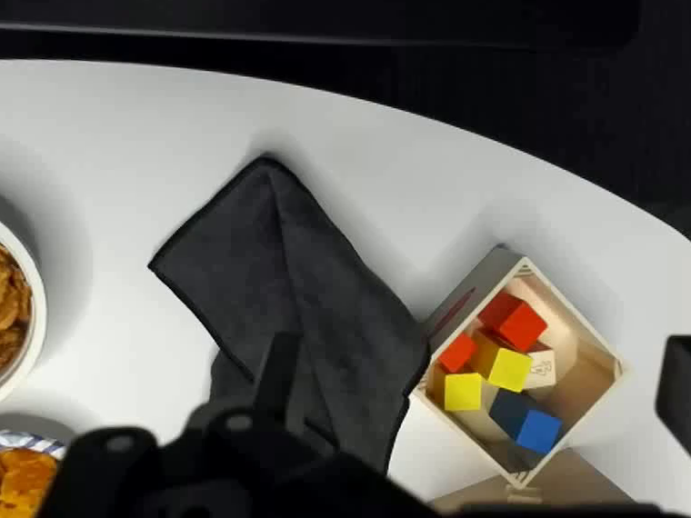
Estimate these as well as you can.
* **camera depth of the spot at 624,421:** 0.590 m
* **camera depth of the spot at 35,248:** 0.497 m
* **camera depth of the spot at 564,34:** 0.437 m
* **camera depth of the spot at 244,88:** 0.504 m
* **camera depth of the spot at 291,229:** 0.482 m
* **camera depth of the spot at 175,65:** 0.535 m
